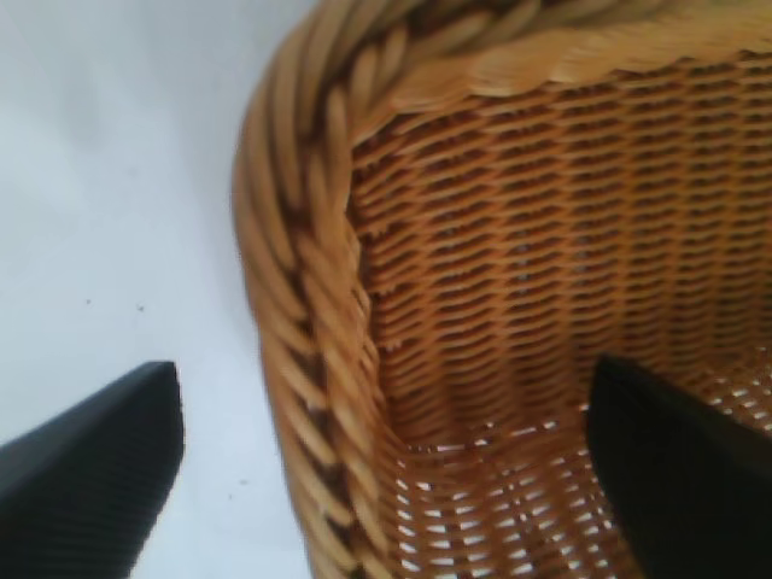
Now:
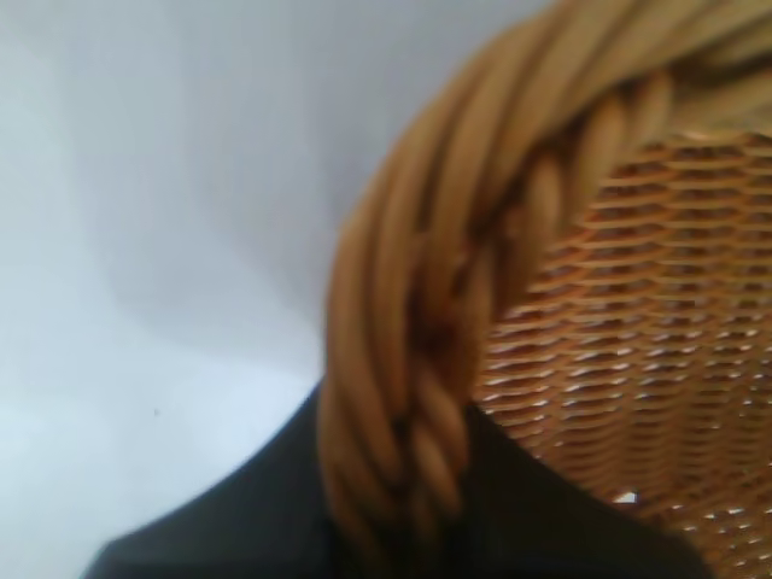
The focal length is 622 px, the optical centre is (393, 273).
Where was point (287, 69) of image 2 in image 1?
out of view
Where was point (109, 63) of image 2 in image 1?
out of view
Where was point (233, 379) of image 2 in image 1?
[226, 292]
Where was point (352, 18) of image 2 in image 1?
out of view
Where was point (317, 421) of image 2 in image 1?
on the gripper
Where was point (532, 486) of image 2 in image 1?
on the gripper
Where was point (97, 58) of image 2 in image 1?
out of view
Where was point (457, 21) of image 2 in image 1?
out of view
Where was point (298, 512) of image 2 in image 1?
on the gripper
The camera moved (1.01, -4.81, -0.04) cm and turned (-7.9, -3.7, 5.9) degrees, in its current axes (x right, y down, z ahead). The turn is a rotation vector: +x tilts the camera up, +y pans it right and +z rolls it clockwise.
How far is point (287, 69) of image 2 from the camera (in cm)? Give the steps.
In image 1: out of view, so can't triangulate
Depth ≈ 15.4 cm
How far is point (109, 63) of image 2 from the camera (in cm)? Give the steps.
In image 1: out of view, so can't triangulate
Depth ≈ 14.2 cm
